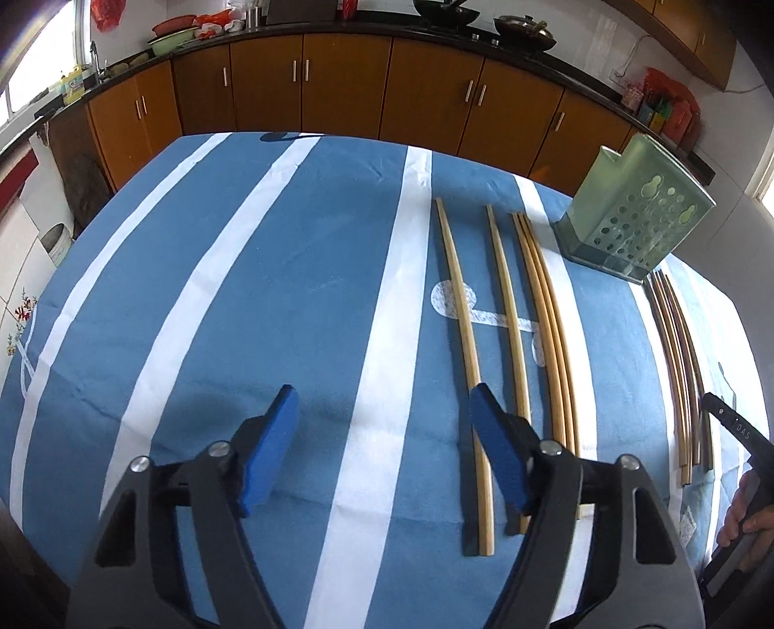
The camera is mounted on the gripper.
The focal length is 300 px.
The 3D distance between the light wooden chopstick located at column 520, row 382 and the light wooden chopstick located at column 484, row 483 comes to 6 centimetres.
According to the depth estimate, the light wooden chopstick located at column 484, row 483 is 13 centimetres from the camera.
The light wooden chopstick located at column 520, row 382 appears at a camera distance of 16 centimetres.
